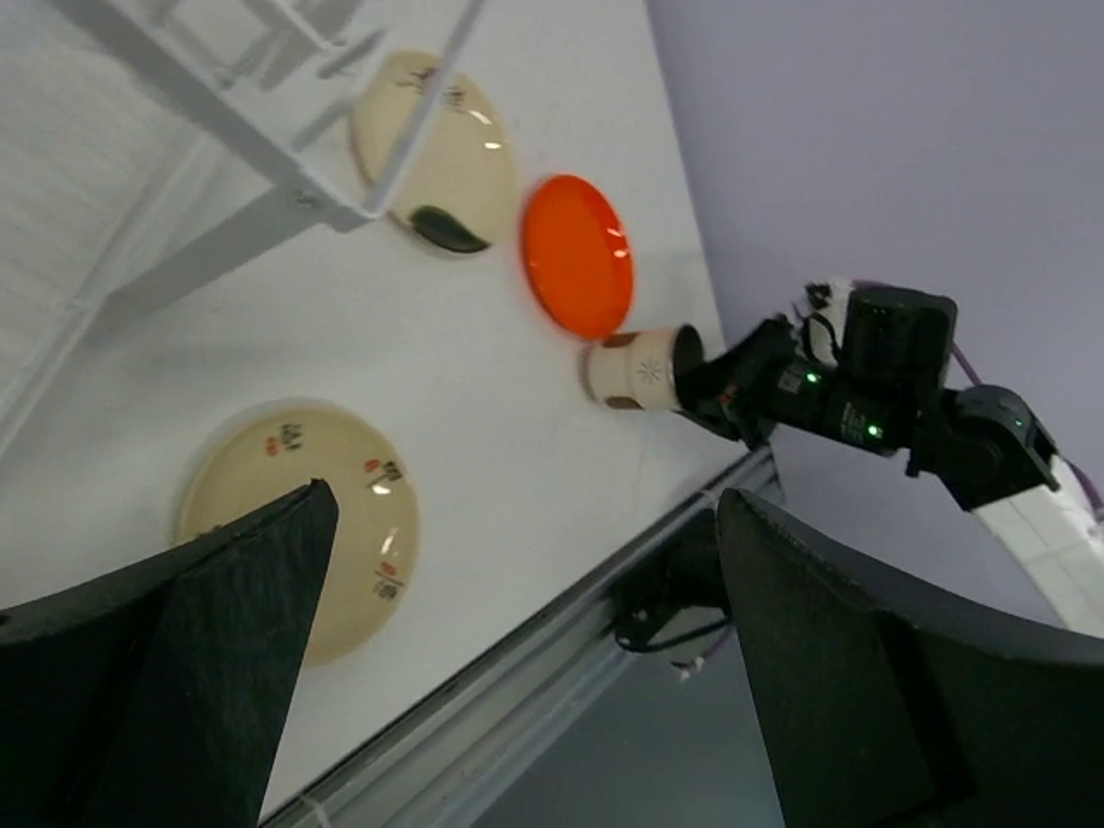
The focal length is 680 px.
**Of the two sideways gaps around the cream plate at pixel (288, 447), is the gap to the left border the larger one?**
no

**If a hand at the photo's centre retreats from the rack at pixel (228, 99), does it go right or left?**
right

